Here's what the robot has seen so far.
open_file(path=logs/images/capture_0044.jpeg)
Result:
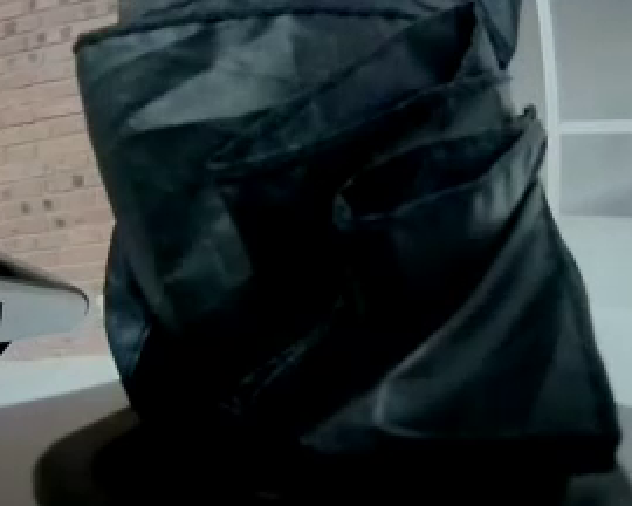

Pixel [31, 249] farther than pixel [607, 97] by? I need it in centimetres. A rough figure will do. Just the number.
57
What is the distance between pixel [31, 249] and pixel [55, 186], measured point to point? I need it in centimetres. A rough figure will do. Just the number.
24
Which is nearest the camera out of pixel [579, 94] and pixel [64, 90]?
pixel [579, 94]
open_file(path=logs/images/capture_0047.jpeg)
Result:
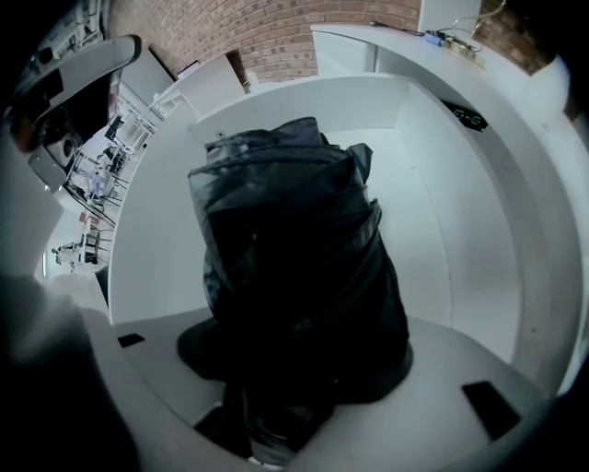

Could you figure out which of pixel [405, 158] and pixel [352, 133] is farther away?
pixel [352, 133]
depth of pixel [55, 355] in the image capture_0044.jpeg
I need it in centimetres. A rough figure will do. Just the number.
115
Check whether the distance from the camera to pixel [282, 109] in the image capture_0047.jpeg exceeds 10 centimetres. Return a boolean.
True
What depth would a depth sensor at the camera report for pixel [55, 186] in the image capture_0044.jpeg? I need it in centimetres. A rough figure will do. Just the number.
98
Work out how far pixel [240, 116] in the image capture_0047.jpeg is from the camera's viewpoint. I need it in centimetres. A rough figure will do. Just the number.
14
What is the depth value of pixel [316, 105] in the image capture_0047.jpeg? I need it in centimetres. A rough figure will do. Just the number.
14
